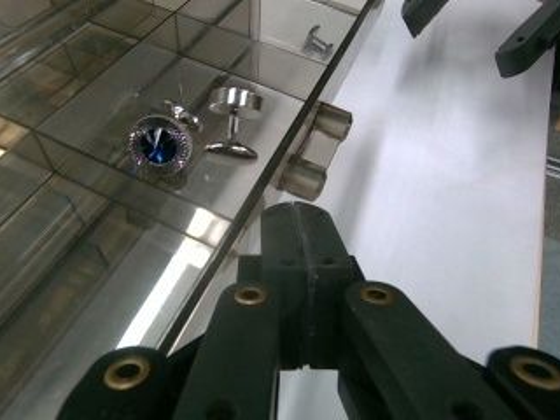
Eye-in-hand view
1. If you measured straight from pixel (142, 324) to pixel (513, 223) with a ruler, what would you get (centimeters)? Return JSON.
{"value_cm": 19.9}
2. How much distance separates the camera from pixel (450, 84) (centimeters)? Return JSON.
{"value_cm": 28.1}
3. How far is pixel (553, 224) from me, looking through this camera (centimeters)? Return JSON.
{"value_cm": 104.0}
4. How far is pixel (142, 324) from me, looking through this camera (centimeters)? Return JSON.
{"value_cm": 15.2}
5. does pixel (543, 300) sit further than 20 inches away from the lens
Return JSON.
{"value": false}
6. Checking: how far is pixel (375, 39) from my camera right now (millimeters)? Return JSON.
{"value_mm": 305}
